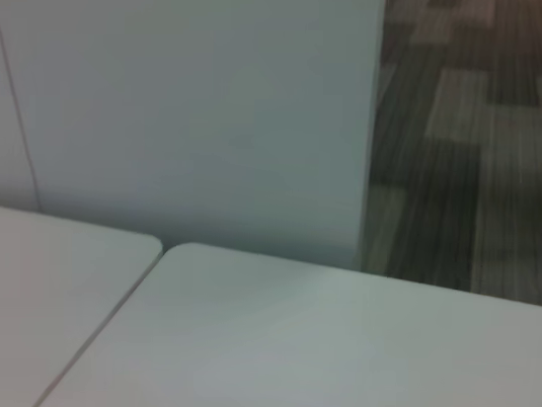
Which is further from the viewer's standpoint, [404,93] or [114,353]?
[404,93]

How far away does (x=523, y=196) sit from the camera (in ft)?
6.702

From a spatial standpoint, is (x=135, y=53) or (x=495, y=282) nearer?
(x=135, y=53)

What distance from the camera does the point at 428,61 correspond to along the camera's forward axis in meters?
3.180

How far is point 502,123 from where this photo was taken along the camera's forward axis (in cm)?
253.1

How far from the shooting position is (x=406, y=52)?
3295mm

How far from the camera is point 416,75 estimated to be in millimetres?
3014

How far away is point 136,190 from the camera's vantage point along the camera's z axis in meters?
0.696

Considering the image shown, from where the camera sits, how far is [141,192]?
0.696 m

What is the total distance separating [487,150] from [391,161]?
37.1cm

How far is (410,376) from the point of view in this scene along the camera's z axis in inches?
19.67

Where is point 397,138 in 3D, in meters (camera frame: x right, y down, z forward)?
(0.493, -0.255, 2.431)

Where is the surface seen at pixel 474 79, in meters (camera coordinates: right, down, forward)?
(0.948, -0.580, 2.944)

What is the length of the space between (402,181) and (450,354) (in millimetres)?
1662

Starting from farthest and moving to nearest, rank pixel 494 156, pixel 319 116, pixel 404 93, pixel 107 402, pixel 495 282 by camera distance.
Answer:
1. pixel 404 93
2. pixel 494 156
3. pixel 495 282
4. pixel 319 116
5. pixel 107 402

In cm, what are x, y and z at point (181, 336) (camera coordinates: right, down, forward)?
(-7.9, 11.8, 54.4)

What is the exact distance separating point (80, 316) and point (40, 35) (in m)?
0.289

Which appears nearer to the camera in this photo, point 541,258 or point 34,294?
point 34,294

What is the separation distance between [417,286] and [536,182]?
5.581 ft

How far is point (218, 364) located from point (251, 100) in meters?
0.253

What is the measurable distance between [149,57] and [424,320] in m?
0.362

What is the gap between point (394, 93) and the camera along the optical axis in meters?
2.819

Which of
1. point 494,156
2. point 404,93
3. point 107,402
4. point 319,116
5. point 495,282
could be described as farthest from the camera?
point 404,93
